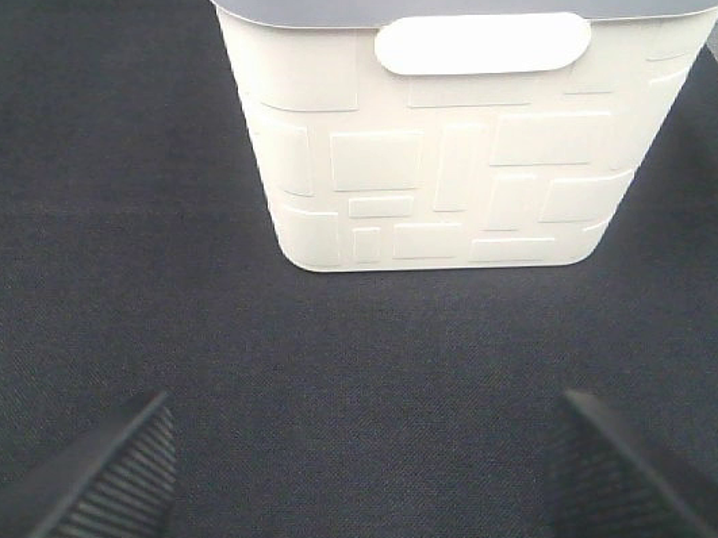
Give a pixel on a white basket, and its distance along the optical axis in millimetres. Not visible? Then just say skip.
(441, 166), 360 millimetres
